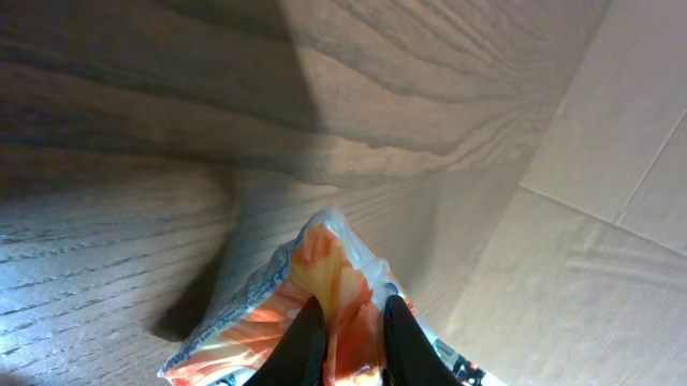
Prompt: Pixel [261, 108] — depth? Round it. Tell me briefly.
Response: About 4 inches from the camera.

Prompt: Camera-wise, pixel [254, 25] or pixel [521, 317], which is closer? Tell me briefly.
Response: Pixel [254, 25].

Prompt: Let me know the depth of pixel [627, 166]. Round it. Tell me briefly.
Response: Somewhere near 23 inches.

Prompt: From this vantage point, how far off is pixel [235, 349]? Round it. Tell me briefly.
Response: I'd estimate 4 inches.

Prompt: Which of pixel [274, 231] and pixel [365, 351] is at the front, depth-wise? Tell me briefly.
Response: Pixel [365, 351] is nearer.

